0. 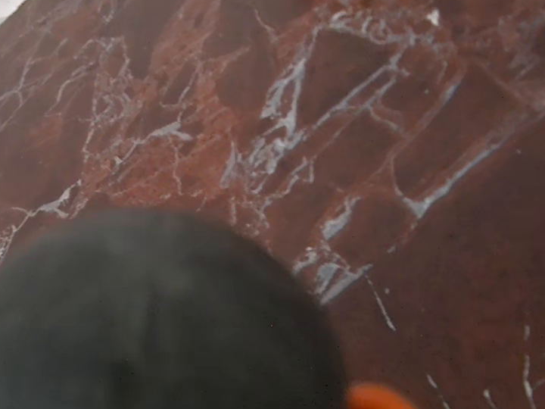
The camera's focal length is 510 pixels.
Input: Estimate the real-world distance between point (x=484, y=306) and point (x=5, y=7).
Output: 46.9 cm
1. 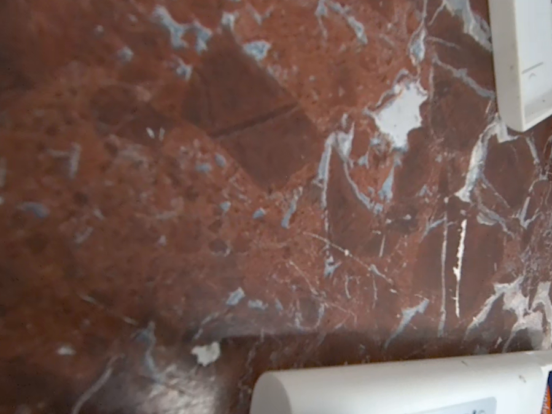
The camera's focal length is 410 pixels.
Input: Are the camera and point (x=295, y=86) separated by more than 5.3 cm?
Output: Yep
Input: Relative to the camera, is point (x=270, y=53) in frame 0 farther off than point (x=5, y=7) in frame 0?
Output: Nope
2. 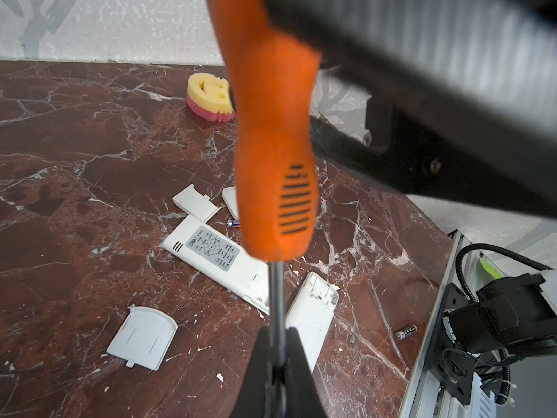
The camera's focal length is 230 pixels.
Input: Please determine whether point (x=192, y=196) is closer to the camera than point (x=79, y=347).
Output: Nope
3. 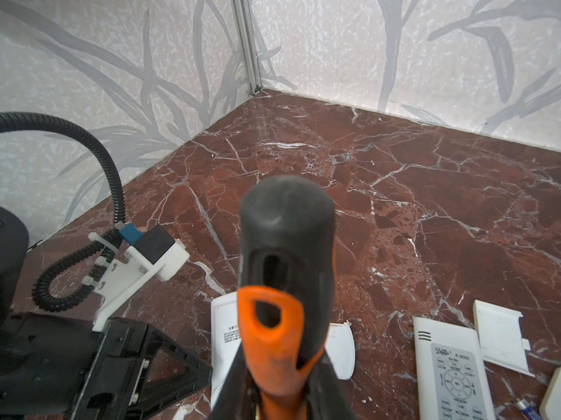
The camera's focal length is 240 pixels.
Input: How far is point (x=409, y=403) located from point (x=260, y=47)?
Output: 76.4 cm
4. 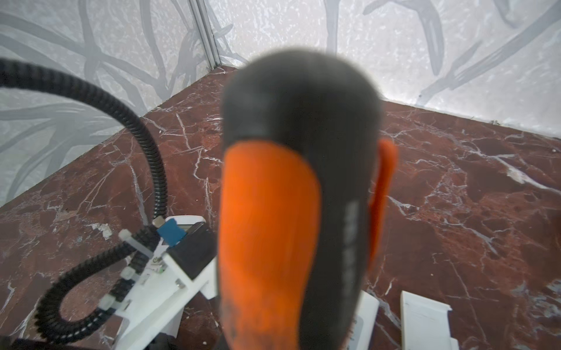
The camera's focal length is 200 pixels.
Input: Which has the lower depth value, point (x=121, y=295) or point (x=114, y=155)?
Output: Point (x=121, y=295)
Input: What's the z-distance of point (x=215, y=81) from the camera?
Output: 54.6 cm
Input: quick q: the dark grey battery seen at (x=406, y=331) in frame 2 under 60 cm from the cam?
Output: Yep
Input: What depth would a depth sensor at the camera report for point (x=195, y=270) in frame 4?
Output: 13.7 cm
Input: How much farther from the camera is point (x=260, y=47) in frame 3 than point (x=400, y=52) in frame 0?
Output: 43.6 cm
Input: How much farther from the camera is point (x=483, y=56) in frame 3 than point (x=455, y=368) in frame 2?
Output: 6.0 cm
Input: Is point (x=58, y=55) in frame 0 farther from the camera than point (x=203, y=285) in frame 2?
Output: Yep
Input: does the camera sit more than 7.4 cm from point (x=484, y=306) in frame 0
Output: Yep
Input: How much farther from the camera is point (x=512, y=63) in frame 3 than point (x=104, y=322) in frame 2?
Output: 16.3 cm
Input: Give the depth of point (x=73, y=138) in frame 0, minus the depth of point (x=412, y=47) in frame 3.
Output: -15.2 cm
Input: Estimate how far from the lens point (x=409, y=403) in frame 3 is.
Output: 21.5 cm
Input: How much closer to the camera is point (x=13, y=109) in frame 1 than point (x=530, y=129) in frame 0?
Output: 12.8 cm
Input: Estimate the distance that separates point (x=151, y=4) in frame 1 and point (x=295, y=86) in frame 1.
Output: 3.3 cm
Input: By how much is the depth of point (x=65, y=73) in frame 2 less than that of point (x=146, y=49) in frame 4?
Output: 11.7 cm
